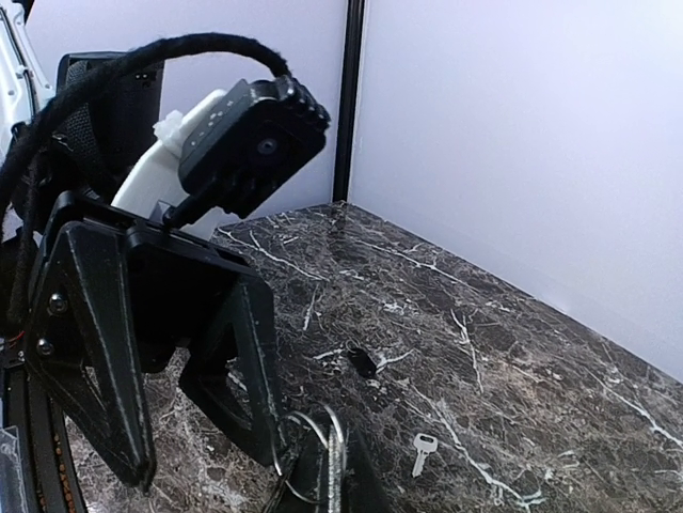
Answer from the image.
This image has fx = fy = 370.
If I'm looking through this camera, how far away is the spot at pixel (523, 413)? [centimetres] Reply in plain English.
It's roughly 35.9 cm from the lens.
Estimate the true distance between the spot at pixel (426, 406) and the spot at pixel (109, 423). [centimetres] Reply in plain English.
Somewhere around 35.3 cm.
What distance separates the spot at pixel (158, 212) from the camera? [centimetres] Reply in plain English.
14.4 cm.
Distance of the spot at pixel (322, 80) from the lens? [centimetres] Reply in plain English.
Estimated at 81.8 cm.
